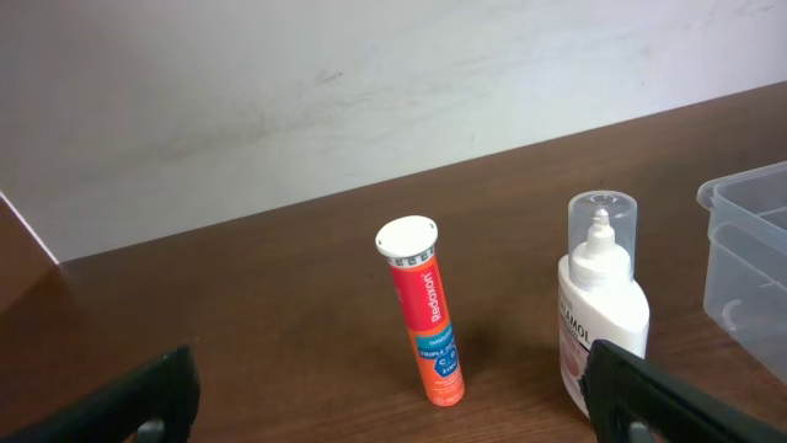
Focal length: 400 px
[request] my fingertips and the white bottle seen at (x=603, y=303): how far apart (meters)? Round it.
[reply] 0.15
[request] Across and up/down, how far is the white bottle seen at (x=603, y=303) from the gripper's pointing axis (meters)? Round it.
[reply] right 0.11, down 0.05
